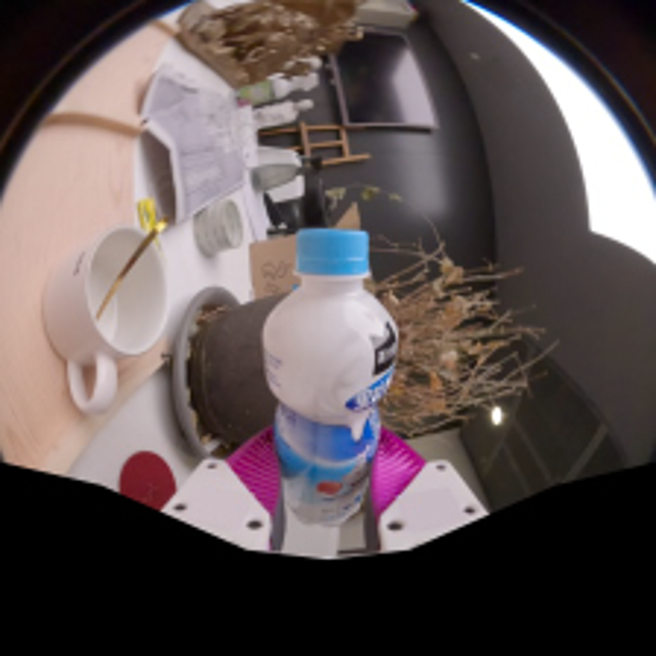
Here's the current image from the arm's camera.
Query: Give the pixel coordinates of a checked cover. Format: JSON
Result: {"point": null}
Query: From where this photo was taken, how far away is the spot at pixel (153,379)? Measure in cm. Format: JSON
Result: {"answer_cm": 22.1}
Query: Work out how far the white mug is from the camera's viewpoint. Measure in cm. Format: JSON
Result: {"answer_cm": 14.3}
Query: Compute the norm of the vector from the spot at pixel (434,139) to the tabletop @ (235,279). Measure in cm. Format: JSON
Result: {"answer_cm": 246.9}
Query: depth from camera for the spot at pixel (147,414)
Measure in cm. Format: JSON
Result: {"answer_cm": 19.9}
